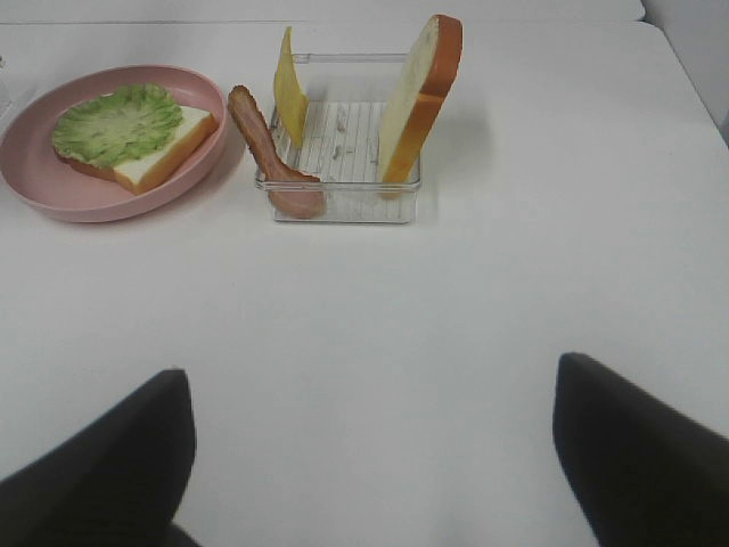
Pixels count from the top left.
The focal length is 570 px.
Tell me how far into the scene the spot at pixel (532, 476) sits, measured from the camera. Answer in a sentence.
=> Its depth is about 34.2 centimeters.
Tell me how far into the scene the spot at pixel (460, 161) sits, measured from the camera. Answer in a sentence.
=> Its depth is about 52.5 centimeters.
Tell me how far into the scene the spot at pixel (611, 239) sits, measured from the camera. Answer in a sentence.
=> Its depth is about 45.8 centimeters.
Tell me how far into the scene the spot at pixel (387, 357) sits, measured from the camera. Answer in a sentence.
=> Its depth is about 39.6 centimeters.
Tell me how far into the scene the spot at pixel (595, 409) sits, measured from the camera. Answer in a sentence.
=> Its depth is about 10.1 centimeters.
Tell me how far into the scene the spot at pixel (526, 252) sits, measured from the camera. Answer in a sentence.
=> Its depth is about 45.3 centimeters.
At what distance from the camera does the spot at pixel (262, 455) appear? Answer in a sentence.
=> It's about 35.7 centimeters away.
